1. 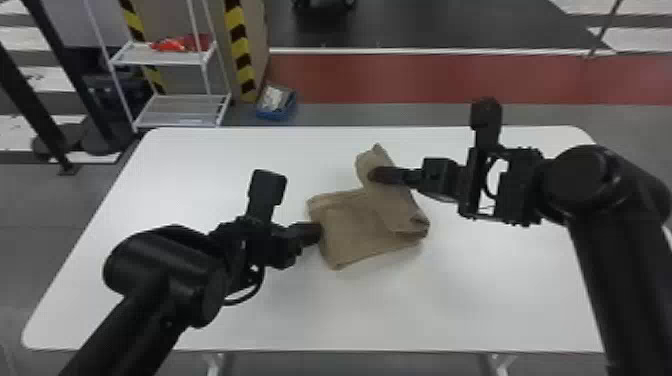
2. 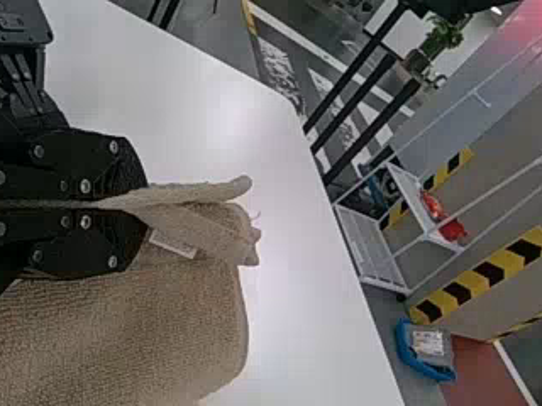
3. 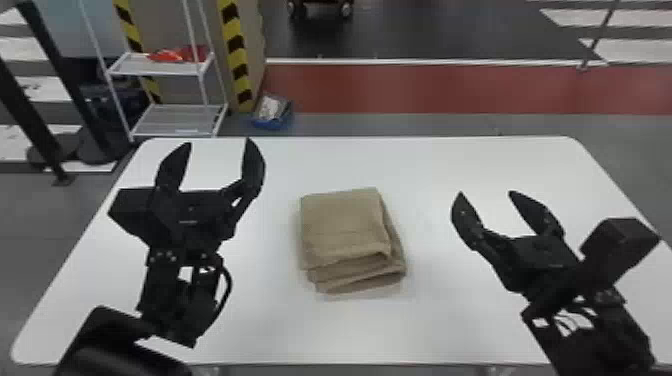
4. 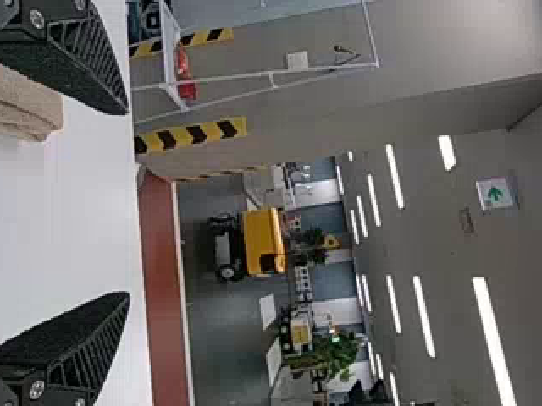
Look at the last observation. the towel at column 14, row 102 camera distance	13.2 inches
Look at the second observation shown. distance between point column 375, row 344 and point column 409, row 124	91.3 inches
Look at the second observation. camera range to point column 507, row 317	83.5 inches
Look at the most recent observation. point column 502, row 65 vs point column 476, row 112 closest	point column 502, row 65
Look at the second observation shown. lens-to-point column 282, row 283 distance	16.1 inches
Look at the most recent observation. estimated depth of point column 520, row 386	128.2 inches
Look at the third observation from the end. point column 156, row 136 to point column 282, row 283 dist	9.4 inches
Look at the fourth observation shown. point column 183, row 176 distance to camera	115.5 inches
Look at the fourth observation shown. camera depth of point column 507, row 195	111.1 inches
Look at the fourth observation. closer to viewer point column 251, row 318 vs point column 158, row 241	point column 158, row 241
